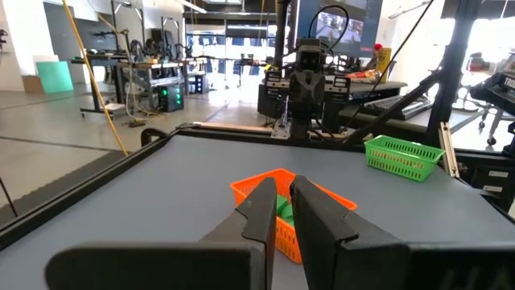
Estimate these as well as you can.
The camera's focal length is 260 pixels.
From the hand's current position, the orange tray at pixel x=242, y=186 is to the left.
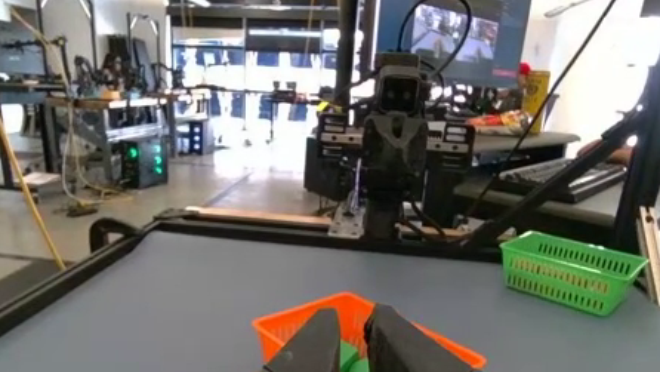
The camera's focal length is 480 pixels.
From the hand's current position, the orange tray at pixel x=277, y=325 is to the left.
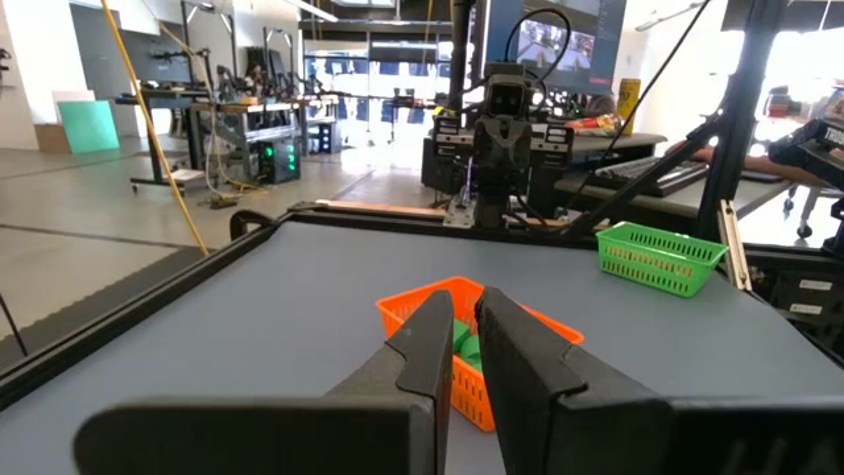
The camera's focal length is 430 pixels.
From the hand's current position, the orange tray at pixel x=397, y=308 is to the left.
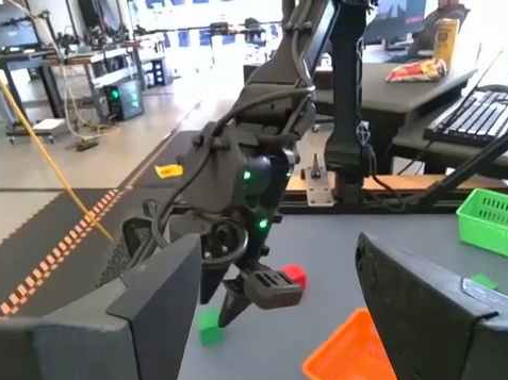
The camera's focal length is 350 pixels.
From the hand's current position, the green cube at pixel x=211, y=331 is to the left.
